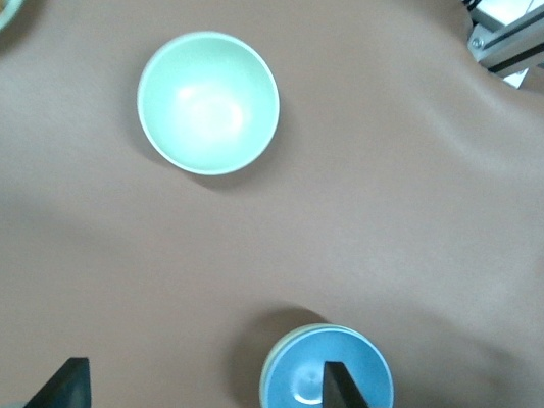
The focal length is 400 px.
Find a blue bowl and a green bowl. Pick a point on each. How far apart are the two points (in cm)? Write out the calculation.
Blue bowl: pixel (293, 368), depth ≈ 43.1 cm
Green bowl: pixel (206, 90), depth ≈ 41.8 cm
Gap across the image ≈ 31.4 cm
Depth gap = 43.1 - 41.8 = 1.3 cm
Distance = sqrt(gap across the image^2 + depth gap^2) = sqrt(31.4^2 + 1.3^2) = 31.4 cm
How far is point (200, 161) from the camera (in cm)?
40.7
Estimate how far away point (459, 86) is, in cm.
45.6
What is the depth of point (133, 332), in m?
0.438
